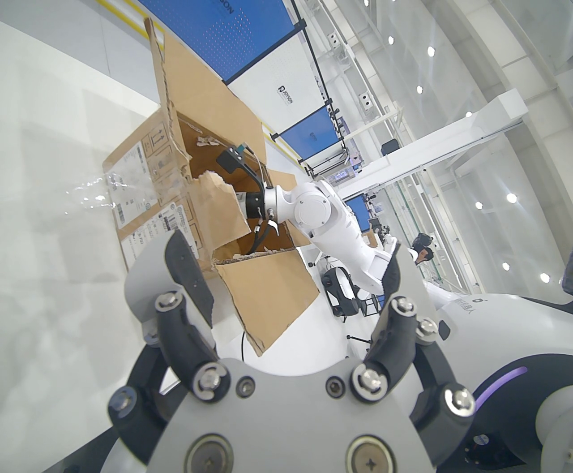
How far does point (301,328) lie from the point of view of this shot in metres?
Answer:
Around 2.13 m.
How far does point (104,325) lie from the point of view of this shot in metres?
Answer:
Around 0.27 m.
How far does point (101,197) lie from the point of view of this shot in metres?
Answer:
Around 0.32 m.
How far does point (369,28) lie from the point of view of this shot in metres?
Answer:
Around 5.45 m.
